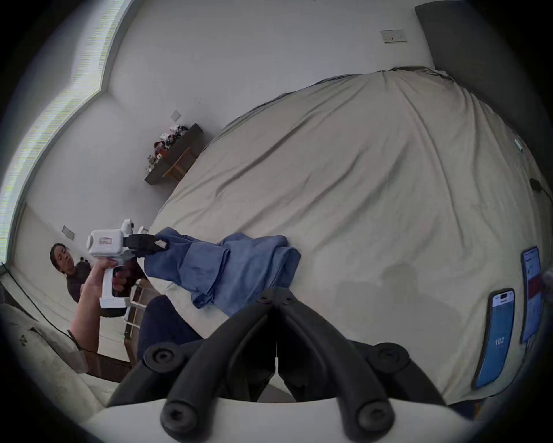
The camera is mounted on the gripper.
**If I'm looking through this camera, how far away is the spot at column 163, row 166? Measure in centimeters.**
135 centimeters

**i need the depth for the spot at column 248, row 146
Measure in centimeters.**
72 centimeters

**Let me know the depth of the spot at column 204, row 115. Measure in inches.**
54 inches

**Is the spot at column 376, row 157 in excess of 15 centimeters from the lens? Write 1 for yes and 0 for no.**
1

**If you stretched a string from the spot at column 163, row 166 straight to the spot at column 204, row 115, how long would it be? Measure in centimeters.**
68 centimeters

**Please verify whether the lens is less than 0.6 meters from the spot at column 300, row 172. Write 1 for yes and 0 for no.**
1

